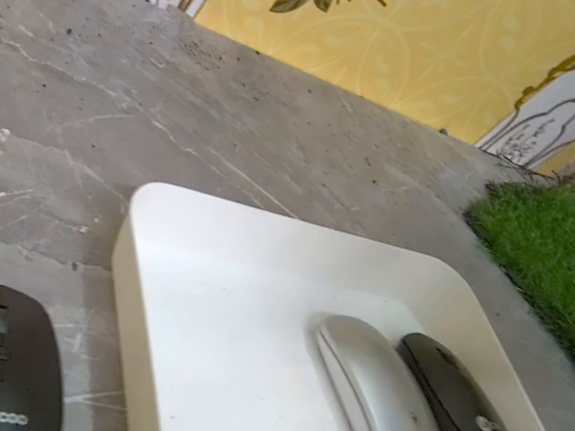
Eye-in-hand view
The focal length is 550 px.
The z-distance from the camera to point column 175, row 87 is 45.4 cm.
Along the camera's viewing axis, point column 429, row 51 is 72.7 cm out.
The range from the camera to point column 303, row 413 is 32.7 cm.
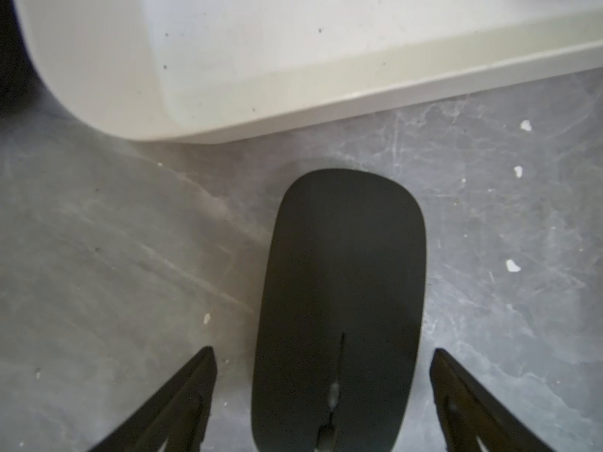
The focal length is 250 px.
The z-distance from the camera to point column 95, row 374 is 11.1 cm.
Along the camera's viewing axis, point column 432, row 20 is 9.7 cm out.
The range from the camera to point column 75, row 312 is 11.0 cm.
